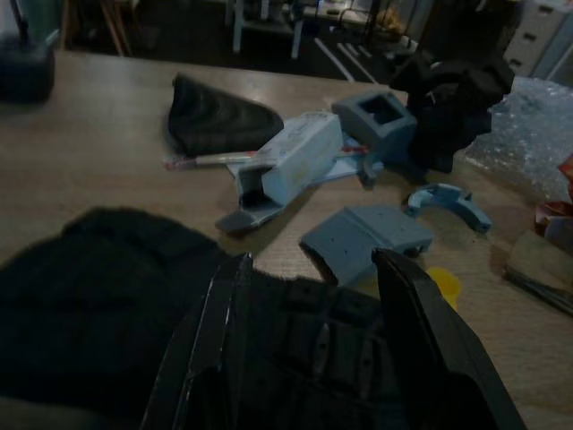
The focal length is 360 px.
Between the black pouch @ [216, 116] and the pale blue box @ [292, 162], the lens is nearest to the pale blue box.
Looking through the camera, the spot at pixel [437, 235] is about 27.9 centimeters away.
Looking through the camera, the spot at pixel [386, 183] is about 32.7 centimeters away.
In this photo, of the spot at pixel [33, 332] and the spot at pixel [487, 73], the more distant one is the spot at pixel [487, 73].
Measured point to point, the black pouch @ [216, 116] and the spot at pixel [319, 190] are 12.2 centimeters apart.
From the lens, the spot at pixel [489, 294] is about 23.8 centimeters away.
